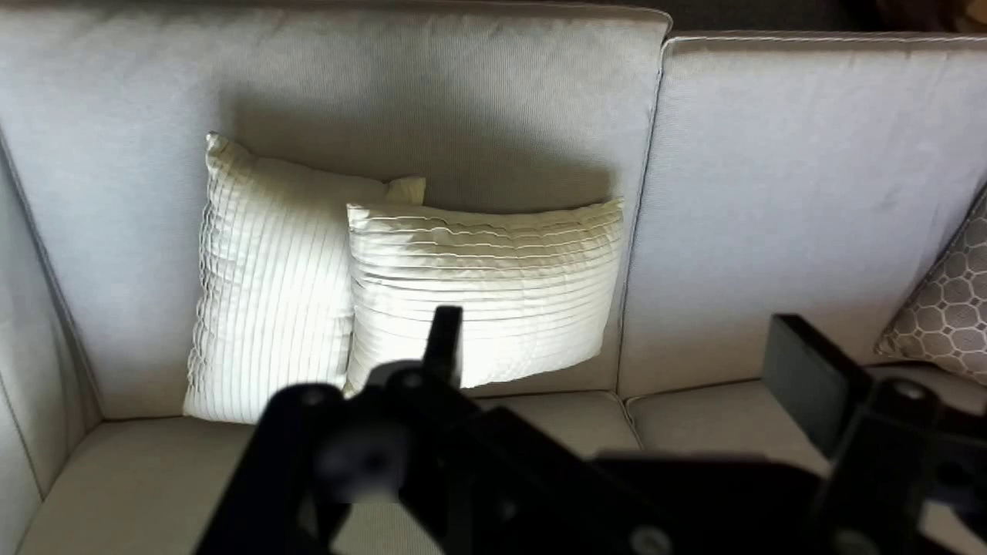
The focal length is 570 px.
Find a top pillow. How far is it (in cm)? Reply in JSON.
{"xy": [493, 288], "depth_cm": 68.7}
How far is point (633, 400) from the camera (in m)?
1.054
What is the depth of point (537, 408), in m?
0.976
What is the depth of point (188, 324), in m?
0.830
